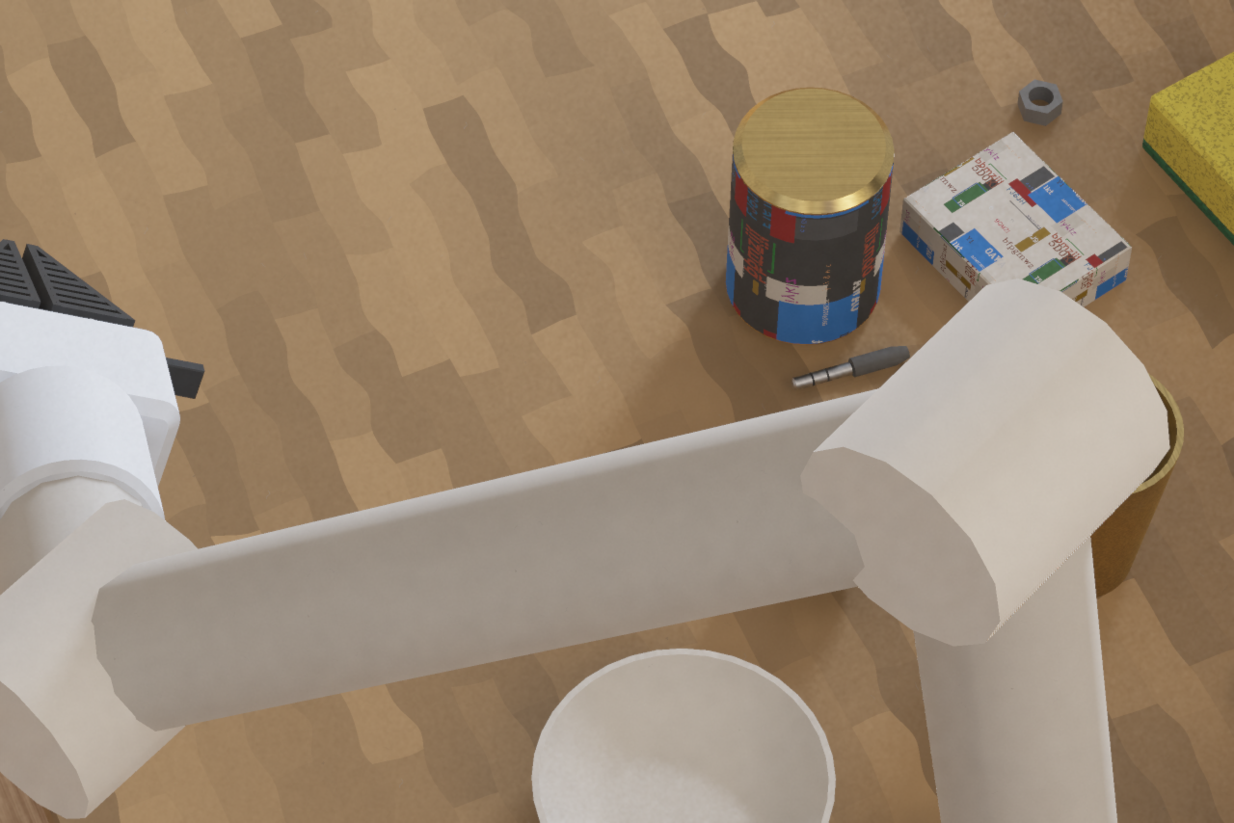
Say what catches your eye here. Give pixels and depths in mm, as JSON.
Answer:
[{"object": "plug", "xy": [854, 366], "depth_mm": 1996}, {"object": "nut", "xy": [1040, 93], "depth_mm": 2097}]

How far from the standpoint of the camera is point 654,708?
74.17 inches

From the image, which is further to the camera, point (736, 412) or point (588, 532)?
point (736, 412)

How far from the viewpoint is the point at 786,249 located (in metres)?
1.950

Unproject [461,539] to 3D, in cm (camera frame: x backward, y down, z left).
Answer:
(-130.7, 3.9, 4.8)

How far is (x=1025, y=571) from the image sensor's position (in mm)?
1204

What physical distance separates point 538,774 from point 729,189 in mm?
359

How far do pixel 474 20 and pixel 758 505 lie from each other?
91.5 cm

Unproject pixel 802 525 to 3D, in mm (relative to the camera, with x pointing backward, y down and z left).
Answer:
(-1240, 33, -54)

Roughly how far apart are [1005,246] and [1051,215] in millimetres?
30

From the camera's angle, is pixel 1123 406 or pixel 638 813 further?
pixel 638 813

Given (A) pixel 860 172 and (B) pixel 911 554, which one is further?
(A) pixel 860 172

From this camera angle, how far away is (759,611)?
1928 mm

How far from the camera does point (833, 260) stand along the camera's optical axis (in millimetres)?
1956

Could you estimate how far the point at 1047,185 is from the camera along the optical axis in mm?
2035

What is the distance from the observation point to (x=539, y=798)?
6.020 ft

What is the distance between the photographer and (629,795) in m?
1.868

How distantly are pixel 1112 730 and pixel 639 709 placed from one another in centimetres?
21.1
